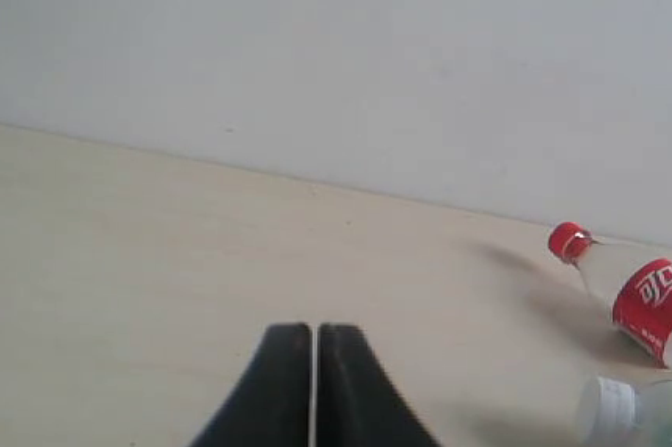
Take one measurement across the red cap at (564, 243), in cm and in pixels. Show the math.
Actual size ≈ 3.1 cm
Opposite edges: (554, 254), (582, 227)
Size in the image = √((582 − 554)² + (254 − 227)²) = 39 px
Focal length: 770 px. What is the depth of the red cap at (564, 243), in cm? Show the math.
Distance from the camera = focal length × actual size / size in the image = 770 × 3.1 / 39 = 61.2 cm
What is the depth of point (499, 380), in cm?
49.3
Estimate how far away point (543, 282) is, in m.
0.624
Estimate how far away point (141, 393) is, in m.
0.417
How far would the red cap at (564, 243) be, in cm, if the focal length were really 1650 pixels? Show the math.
Distance from the camera = focal length × actual size / size in the image = 1650 × 3.1 / 39 = 131.2 cm
